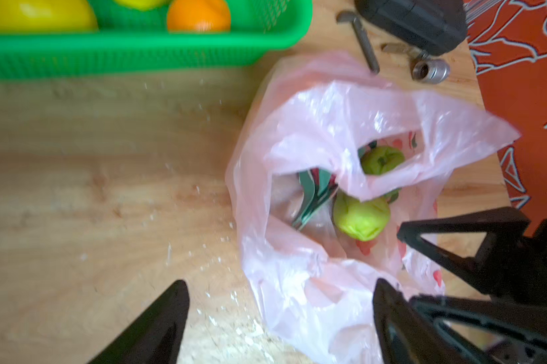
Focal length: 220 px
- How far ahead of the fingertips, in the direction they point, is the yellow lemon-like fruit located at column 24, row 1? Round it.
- Approximately 6 in.
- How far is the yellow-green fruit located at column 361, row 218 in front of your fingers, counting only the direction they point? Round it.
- 6 in ahead.
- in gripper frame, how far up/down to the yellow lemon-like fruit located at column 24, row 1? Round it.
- Go 5 in up.
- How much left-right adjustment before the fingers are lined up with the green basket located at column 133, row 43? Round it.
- From here, 5 in to the left.
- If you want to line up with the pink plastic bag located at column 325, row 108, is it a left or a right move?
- Right!
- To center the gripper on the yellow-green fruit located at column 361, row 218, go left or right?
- That's right.
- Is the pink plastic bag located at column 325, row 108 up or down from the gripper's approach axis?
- Shift up.
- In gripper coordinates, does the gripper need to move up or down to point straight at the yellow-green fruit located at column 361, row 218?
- Shift down.
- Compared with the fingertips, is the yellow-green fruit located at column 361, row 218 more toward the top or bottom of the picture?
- The yellow-green fruit located at column 361, row 218 is closer to the top edge than the fingertips.
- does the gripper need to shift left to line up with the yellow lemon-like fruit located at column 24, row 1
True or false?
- true
